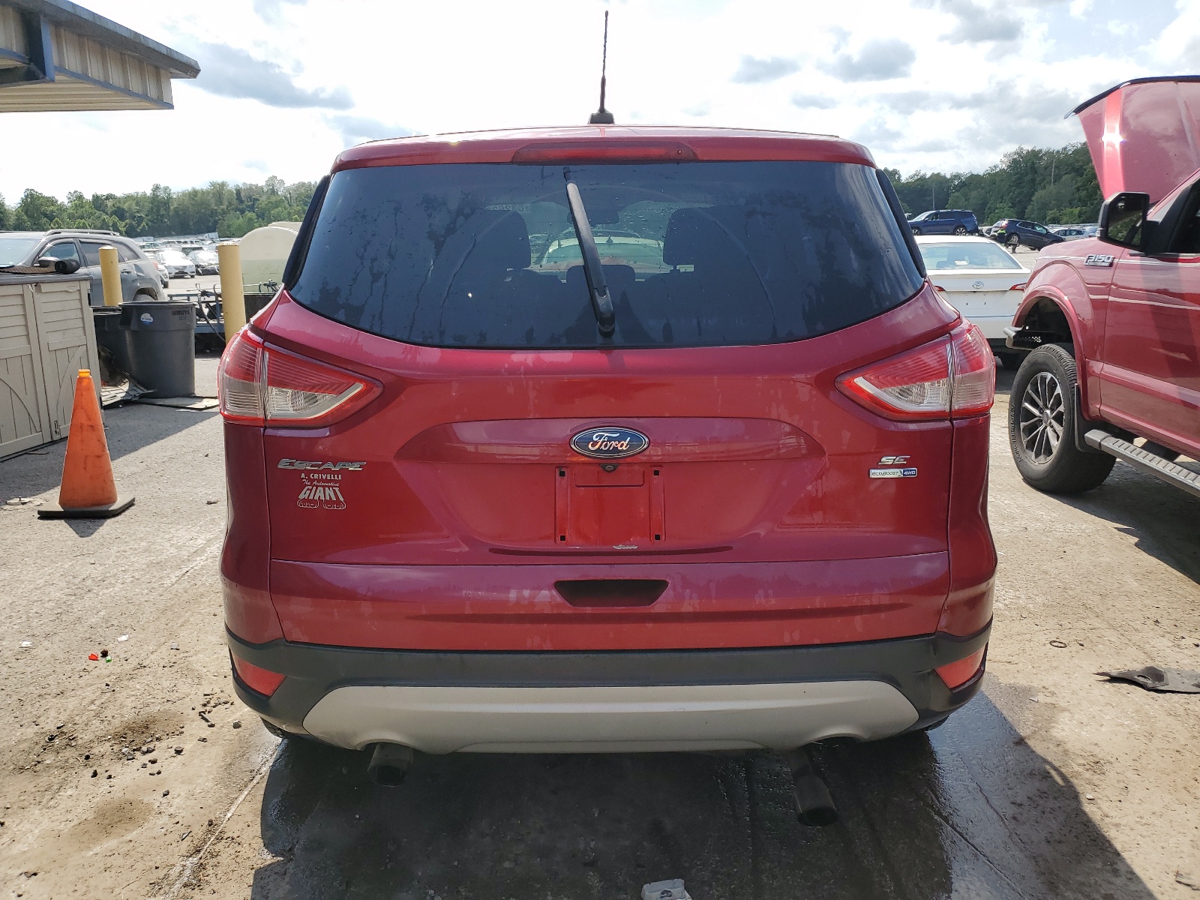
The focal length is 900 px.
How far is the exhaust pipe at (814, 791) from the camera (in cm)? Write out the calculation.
Endpoints: (803, 749), (819, 826)
Actual span: about 16.0 cm
Span in the image = sqrt((819 - 803)^2 + (826 - 749)^2) = 79 px
Depth = focal length * actual span / span in the image = 900 * 16.0 / 79 = 182.3 cm
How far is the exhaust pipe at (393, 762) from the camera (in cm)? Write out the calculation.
Endpoints: (396, 744), (382, 785)
Actual span: about 9.3 cm
Span in the image = sqrt((396 - 382)^2 + (785 - 744)^2) = 43 px
Depth = focal length * actual span / span in the image = 900 * 9.3 / 43 = 194.7 cm
